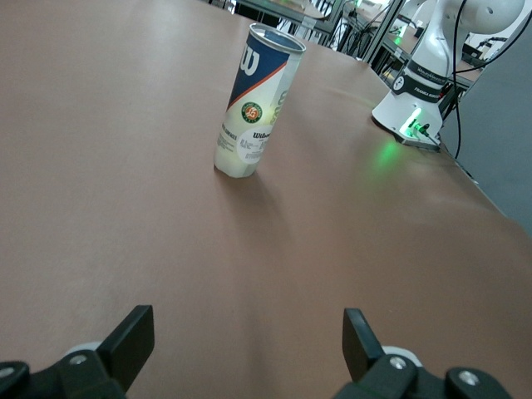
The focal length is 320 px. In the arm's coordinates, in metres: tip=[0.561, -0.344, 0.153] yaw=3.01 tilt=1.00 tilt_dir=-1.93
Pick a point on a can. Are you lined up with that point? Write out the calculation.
Can: at (272, 54)
Going straight down, the gripper lands: below the image
Gap right in the image ≈ 0.003 m
Gap up in the image ≈ 0.317 m
Image right, in the arm's axes = (cos(yaw), sin(yaw)) = (cos(3.01), sin(3.01)) = (-0.991, 0.131)
Image up, in the arm's axes = (-sin(yaw), cos(yaw)) = (-0.131, -0.991)
Move = gap right × image right + gap up × image up = 0.003 × (-0.991, 0.131) + 0.317 × (-0.131, -0.991) = (-0.044, -0.314) m
Target = tip + move = (0.561, -0.344) + (-0.044, -0.314) = (0.517, -0.658) m
Length of the move = √((-0.044)² + (-0.314)²) = 0.317 m
Lined up (within 0.02 m)? 0.317 ≥ 0.02, so no
